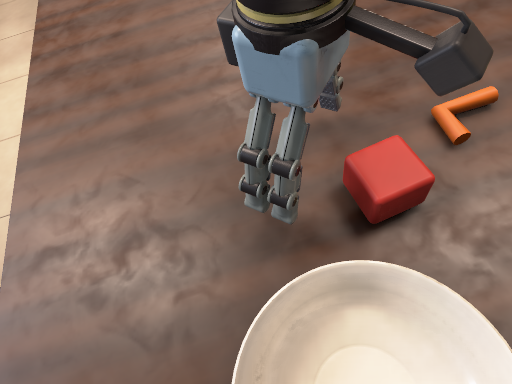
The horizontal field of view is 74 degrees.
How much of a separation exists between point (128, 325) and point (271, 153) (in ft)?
0.656

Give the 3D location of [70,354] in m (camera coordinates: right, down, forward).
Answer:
(-0.148, 0.129, 0.273)

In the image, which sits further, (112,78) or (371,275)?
(112,78)

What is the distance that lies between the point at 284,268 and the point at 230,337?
0.221 feet

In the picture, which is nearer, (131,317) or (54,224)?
(131,317)

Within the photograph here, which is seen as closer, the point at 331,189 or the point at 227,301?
the point at 227,301

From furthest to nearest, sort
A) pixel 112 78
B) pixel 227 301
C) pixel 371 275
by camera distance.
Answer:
pixel 112 78, pixel 227 301, pixel 371 275

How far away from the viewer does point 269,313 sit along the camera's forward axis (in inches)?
8.62

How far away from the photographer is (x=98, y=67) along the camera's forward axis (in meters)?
0.464

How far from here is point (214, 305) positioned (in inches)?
10.79

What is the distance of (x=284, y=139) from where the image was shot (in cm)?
23.0

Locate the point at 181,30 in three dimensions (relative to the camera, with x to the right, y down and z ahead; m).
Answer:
(-0.104, -0.226, 0.478)

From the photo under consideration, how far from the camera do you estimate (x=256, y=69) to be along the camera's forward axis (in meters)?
0.204

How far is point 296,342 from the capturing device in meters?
0.237

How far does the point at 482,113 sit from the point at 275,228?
0.228 m

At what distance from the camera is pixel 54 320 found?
0.949 feet

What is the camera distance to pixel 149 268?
300mm

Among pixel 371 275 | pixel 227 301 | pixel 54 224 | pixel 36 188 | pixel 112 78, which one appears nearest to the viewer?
pixel 371 275

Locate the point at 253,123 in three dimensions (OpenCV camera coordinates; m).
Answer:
(-0.002, -0.048, 0.238)

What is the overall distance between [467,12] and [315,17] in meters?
0.340

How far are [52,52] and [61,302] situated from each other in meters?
0.386

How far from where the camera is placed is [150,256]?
30.6cm

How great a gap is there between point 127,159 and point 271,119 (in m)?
0.201
